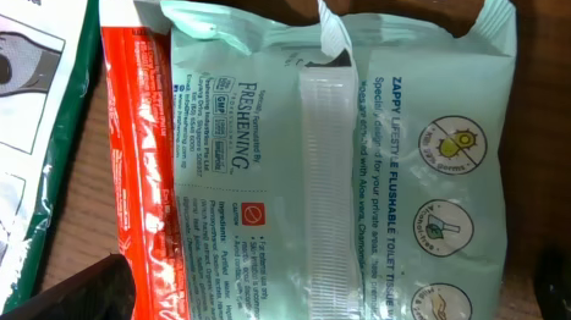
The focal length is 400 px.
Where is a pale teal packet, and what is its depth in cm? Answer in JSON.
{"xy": [263, 92], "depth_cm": 8.5}
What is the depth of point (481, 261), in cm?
8.5
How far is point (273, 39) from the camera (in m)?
0.097
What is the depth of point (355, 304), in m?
0.087
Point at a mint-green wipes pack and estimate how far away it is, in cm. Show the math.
Position in the image: (323, 205)
Edges: (176, 187), (499, 176)
Apparent span = sqrt((499 - 176)**2 + (187 - 176)**2) = 323 px
Physical span ~ 7.1 cm
Distance = focal length * physical span / apparent span = 400 * 7.1 / 323 = 8.8 cm
